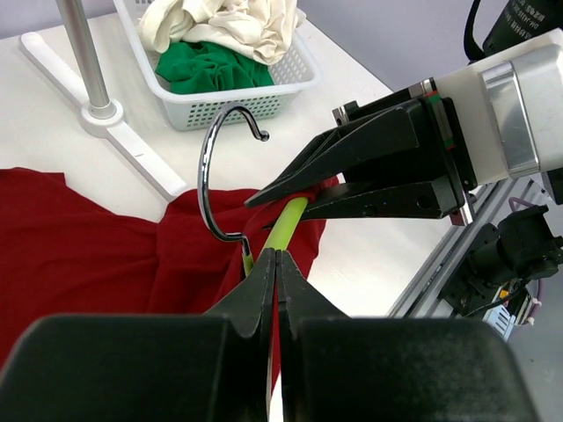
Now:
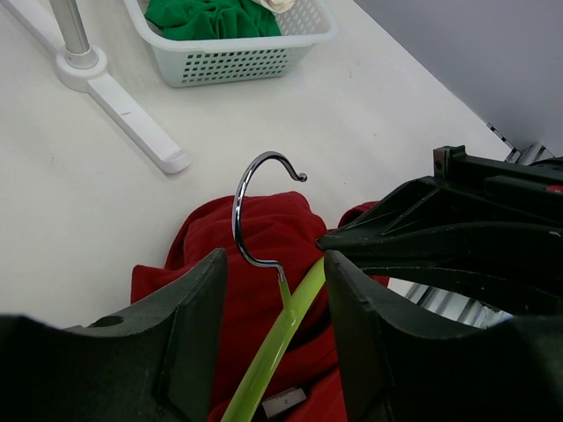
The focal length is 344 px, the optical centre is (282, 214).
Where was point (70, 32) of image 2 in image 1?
[94, 91]
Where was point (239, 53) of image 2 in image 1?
[236, 101]
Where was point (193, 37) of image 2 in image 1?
[195, 90]
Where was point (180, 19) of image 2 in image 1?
[185, 75]
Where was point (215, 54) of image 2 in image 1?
[215, 103]
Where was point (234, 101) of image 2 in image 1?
[233, 141]
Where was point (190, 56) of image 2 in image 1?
[193, 106]
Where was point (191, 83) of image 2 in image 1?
[195, 126]
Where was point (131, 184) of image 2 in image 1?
[143, 215]
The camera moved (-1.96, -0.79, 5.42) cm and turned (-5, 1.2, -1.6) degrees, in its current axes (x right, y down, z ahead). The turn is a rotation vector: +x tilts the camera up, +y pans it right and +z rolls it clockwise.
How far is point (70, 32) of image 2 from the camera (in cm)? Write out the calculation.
In image 1: (94, 91)
Lens distortion: small
Without the rotation = (94, 91) rotated by (5, -1.2, 1.6) degrees = (81, 49)
Shift in y = 49 - 32 = 17 px
Pixels from centre = 49 - 214 = -165 px
Depth = (focal length × move down - pixels from centre × move ahead) / shift = (344 × (-0.79) - (-165) × 5.42) / 17 = (-271.76 - (-894.3)) / 17 = 622.54 / 17 = 36.6 cm
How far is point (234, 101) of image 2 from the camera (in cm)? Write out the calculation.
In image 1: (233, 141)
Lens distortion: small
Without the rotation = (233, 141) rotated by (5, -1.2, 1.6) degrees = (227, 107)
Shift in x = 227 - 234 = -7 px, too small to triangulate
Estimated depth ≈ 48.7 cm
